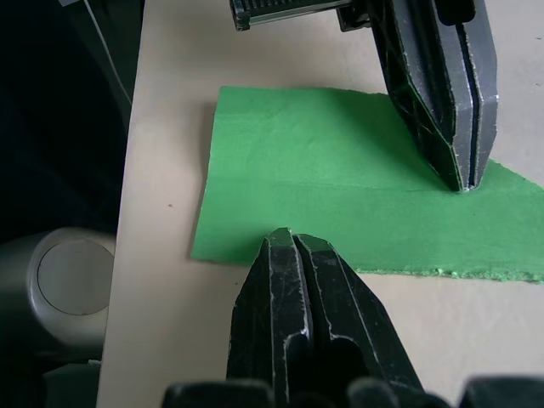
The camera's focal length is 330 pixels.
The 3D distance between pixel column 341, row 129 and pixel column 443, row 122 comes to 36 mm.
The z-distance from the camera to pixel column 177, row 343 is 92 mm.
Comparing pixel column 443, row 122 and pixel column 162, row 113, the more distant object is pixel column 162, row 113.
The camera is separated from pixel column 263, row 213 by 110 mm.
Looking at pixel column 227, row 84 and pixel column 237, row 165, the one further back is pixel column 227, row 84.
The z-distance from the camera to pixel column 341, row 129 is 126 mm.
